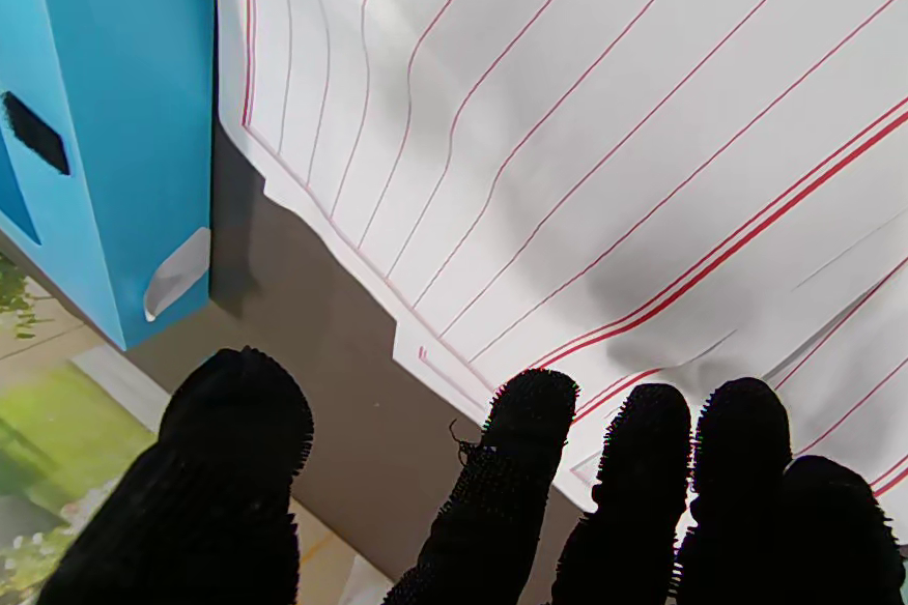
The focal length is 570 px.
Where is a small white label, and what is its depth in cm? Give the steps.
Pixel: (176, 270)
Edges: (143, 306), (210, 243)
Apparent span = √((210 - 143)² + (306 - 243)²) = 92 px
Physical span ≈ 4.6 cm
Distance from the camera = focal length × physical span / apparent span = 570 × 4.6 / 92 = 28.5 cm
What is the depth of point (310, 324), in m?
0.300
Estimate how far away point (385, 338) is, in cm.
26.5
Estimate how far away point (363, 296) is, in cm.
25.5
